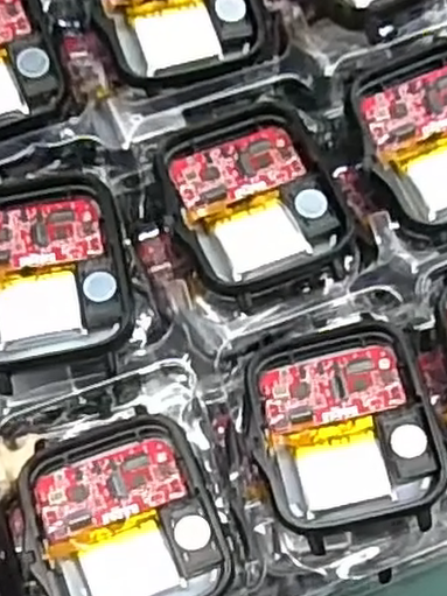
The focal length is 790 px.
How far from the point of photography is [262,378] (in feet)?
0.572

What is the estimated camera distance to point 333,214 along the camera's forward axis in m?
0.187

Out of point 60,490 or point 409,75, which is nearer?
point 60,490

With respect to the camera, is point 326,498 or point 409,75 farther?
point 409,75

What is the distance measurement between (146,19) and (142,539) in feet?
0.408

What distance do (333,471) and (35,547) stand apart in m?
0.064

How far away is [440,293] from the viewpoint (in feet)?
0.599

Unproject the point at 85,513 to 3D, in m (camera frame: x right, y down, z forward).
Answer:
(-0.029, 0.045, 0.160)

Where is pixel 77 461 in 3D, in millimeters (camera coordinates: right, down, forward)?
(-31, 35, 167)

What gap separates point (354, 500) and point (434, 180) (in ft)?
0.264

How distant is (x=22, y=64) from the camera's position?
19.9 cm

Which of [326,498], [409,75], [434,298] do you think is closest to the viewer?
[326,498]

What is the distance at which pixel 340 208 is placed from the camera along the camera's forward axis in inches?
7.35

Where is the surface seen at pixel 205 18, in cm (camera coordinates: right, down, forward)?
(-0.4, -6.5, 20.8)

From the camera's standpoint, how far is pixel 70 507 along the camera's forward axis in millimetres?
160

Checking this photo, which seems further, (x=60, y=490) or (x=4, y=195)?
(x=4, y=195)

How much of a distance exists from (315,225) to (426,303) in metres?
0.031

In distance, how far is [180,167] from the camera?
192 mm

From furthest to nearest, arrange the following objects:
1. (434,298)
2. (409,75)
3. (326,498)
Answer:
(409,75) → (434,298) → (326,498)

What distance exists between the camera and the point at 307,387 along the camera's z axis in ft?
0.565

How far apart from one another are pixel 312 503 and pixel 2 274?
0.083 metres

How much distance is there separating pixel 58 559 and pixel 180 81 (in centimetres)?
11.5

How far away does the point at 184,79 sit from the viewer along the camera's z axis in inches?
7.95
